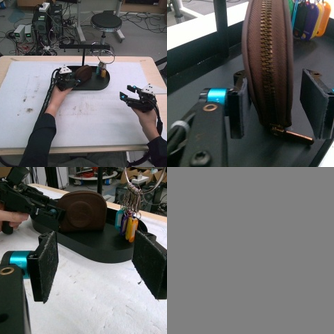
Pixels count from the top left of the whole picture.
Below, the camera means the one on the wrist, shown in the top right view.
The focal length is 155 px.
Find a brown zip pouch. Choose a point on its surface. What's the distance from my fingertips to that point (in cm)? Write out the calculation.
Where the fingertips would meet: at (276, 90), depth ≈ 11.2 cm
Brown zip pouch: at (268, 60), depth ≈ 8.2 cm
Ahead = object depth - fingertip depth = 8.2 - 11.2 = -3.0 cm
Right of the fingertips ≈ -0.7 cm
Down from the fingertips ≈ -1.8 cm
Distance = √(ahead² + right² + down²) = √((-3.0)² + (-0.7)² + (-1.8)²) = 3.6 cm
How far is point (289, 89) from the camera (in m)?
0.090
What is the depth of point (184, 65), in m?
0.160
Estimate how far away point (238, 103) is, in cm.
7.6
